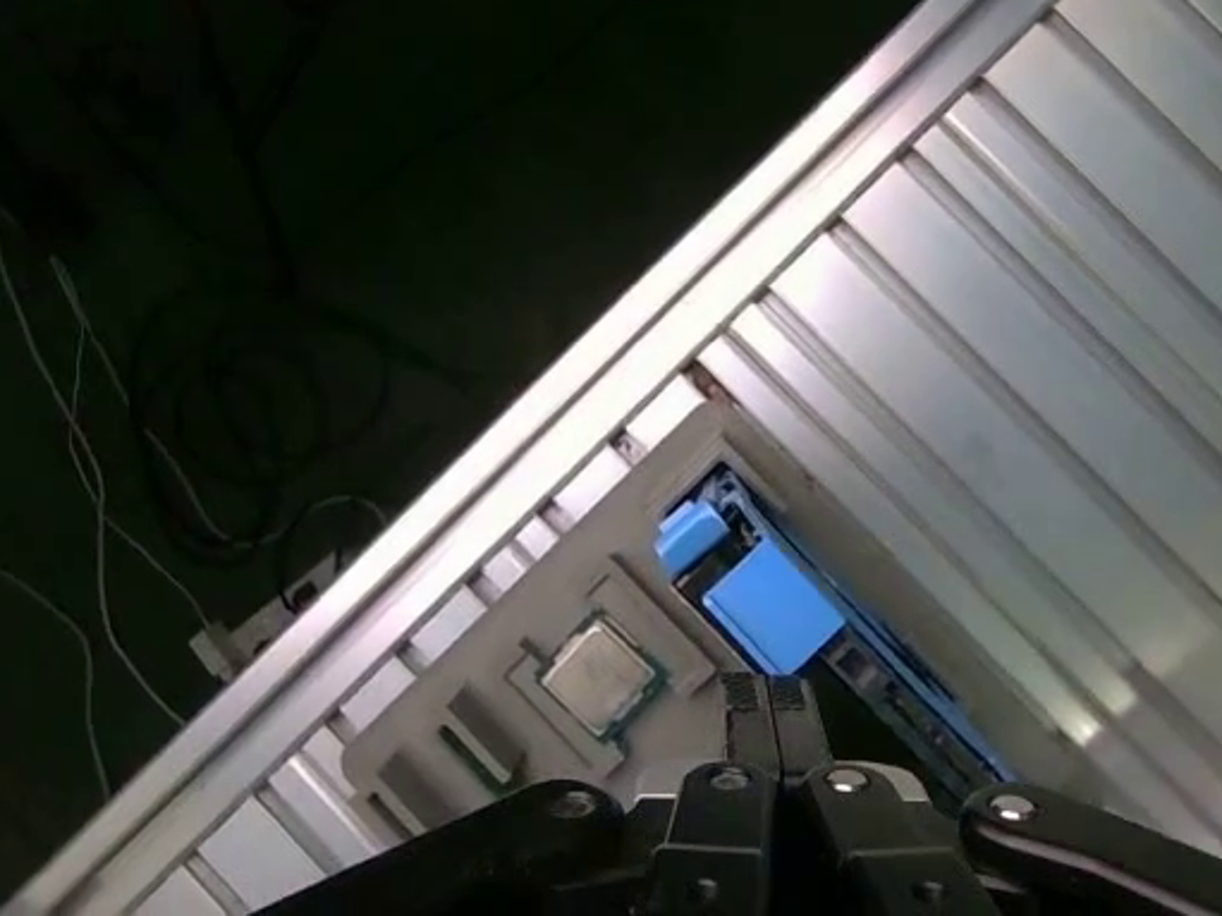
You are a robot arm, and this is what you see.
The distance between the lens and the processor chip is 13.8 inches.
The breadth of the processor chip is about 1.4 inches.
